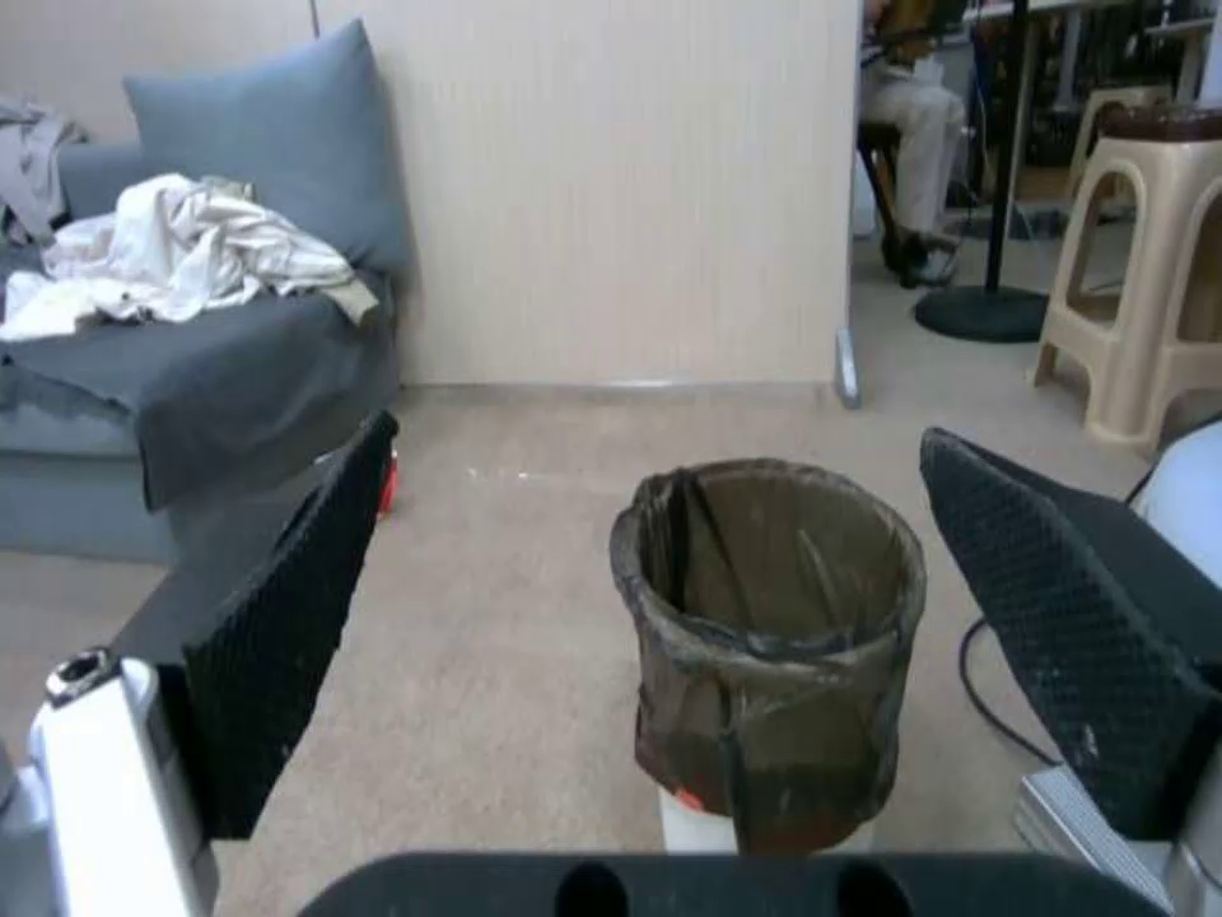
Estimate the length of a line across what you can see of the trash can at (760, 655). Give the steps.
Real size ≈ 19.5 cm
Edges: (640, 655), (909, 655)
Size in the image = 909 - 640 = 269 px
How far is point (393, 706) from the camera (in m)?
0.797
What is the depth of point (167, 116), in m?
1.447
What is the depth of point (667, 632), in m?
0.452
